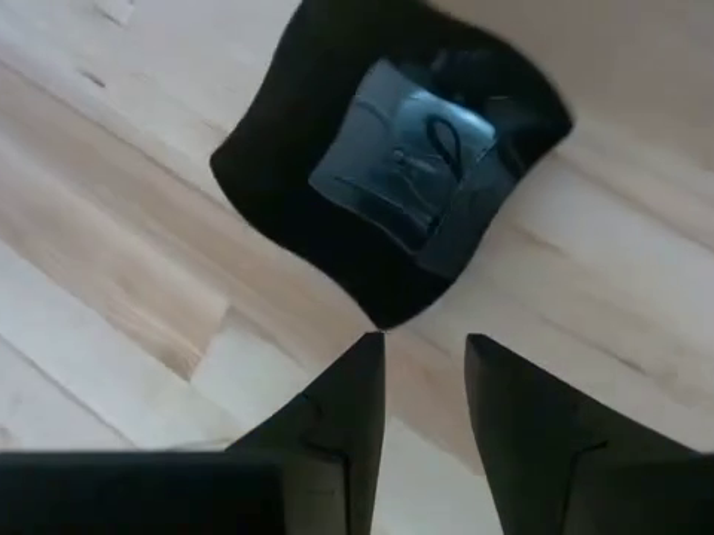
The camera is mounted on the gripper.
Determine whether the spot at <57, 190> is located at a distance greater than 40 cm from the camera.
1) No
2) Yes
1)
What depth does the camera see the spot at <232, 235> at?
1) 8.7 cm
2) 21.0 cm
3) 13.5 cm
2)
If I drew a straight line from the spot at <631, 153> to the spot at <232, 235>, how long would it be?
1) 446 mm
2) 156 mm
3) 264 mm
2)
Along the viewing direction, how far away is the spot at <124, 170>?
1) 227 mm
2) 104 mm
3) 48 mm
1)
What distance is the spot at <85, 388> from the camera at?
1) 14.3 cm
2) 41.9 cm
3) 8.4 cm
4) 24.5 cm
4)
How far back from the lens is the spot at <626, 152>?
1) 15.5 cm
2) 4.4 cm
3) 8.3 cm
1)
